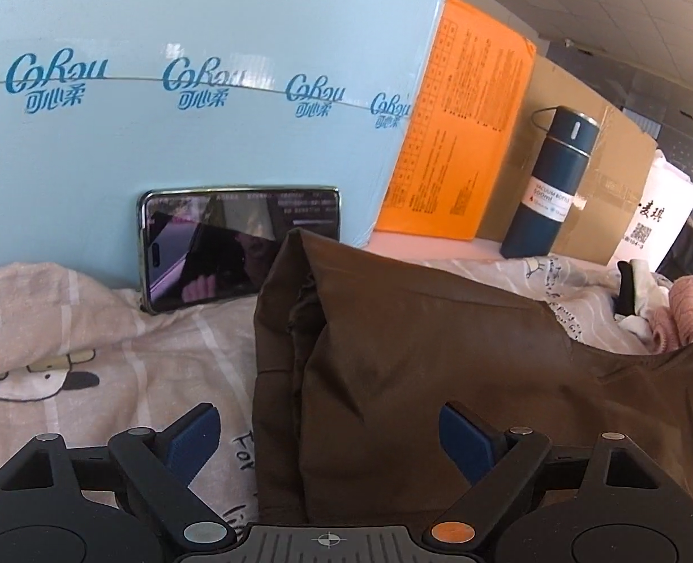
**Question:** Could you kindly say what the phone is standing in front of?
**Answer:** The pale blue carton

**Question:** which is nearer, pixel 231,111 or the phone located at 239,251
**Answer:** Pixel 231,111

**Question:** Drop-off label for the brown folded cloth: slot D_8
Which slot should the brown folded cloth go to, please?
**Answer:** Slot D_8

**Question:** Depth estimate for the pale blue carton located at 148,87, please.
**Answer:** 0.177 meters

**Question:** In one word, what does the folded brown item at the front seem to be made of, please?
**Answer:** Fabric

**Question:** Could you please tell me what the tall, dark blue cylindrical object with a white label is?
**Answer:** A vacuum bottle

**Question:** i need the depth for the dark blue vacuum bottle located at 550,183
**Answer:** 0.454 meters

